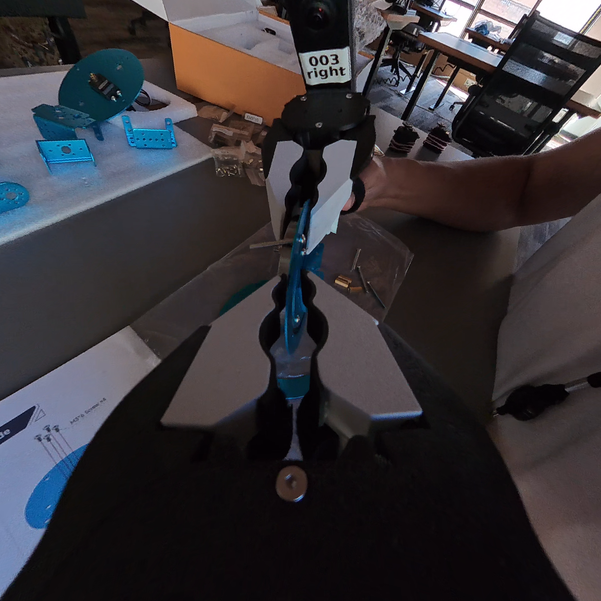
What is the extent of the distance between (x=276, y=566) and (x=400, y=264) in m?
0.340

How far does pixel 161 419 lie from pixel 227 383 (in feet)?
0.058

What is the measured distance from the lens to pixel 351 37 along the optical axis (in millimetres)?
190

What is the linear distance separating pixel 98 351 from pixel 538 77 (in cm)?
243.5

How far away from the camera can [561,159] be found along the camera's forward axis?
32.6 centimetres

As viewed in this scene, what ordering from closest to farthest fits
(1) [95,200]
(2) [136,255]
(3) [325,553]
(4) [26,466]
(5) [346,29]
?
(3) [325,553] < (4) [26,466] < (5) [346,29] < (2) [136,255] < (1) [95,200]

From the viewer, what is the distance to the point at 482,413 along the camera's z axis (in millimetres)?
250

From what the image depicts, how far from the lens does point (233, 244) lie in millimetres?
292

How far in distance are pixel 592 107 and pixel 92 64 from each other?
2.499m

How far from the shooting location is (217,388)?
72 mm

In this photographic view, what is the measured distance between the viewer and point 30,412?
167 millimetres

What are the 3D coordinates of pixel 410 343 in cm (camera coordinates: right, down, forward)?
(11.3, 4.5, 27.5)

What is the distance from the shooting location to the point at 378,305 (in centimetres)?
29.3

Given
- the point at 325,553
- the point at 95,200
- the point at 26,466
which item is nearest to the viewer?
the point at 325,553

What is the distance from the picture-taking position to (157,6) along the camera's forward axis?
0.391 meters

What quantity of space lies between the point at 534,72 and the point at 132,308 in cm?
239.4

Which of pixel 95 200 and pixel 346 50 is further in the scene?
pixel 95 200

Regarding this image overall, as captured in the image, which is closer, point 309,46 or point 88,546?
point 88,546

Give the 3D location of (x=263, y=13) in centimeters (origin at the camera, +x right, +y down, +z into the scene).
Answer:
(-8.5, -64.0, 58.8)

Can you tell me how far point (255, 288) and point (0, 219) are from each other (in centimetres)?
23.4

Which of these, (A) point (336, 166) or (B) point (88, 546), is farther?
(A) point (336, 166)

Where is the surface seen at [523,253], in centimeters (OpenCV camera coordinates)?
(156.1, -32.4, 187.7)

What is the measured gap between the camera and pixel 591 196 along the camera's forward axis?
31.2 centimetres
